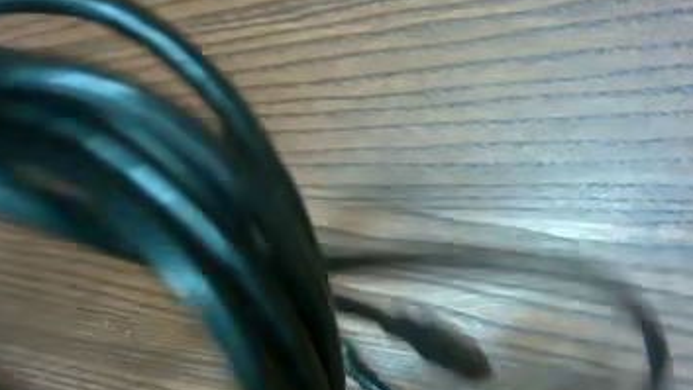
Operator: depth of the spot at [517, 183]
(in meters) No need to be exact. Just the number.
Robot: 0.25
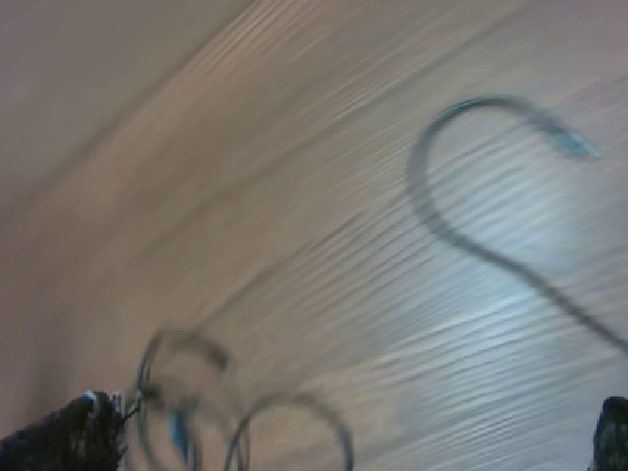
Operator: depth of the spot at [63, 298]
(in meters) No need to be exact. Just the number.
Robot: 0.65
